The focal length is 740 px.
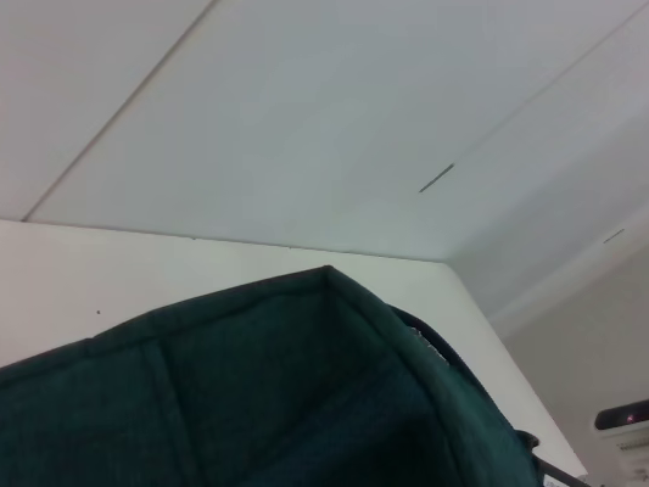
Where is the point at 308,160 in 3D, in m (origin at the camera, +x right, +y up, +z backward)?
(-0.012, 0.064, -0.565)

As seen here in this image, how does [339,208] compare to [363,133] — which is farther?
[339,208]

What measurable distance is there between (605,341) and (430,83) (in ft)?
3.807

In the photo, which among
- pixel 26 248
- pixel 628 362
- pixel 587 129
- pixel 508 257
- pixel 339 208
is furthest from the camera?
pixel 628 362

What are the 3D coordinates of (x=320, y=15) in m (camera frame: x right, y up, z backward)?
(-0.002, 0.131, -0.428)

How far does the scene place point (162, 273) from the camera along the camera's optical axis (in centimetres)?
53.4

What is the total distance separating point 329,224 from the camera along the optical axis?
0.690 m

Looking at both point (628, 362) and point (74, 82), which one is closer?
point (74, 82)

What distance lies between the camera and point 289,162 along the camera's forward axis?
0.555 m

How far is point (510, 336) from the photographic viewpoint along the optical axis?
1.643m

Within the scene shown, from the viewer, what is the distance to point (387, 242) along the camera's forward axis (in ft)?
2.652

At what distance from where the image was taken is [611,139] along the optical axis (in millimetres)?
863

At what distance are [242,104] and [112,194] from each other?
10.5 cm

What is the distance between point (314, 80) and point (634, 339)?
1.256 meters

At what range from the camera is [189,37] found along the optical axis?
39.4 centimetres

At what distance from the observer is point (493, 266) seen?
110.9cm

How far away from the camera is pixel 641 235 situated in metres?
1.407

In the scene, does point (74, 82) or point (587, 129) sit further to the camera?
point (587, 129)

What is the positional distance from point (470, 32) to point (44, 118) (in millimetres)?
291

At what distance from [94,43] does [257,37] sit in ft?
0.307

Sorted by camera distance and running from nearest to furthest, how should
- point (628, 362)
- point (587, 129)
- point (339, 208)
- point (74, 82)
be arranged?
1. point (74, 82)
2. point (339, 208)
3. point (587, 129)
4. point (628, 362)

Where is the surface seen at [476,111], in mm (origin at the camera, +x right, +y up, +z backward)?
(129, 112, -632)

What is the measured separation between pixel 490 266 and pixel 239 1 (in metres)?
0.785
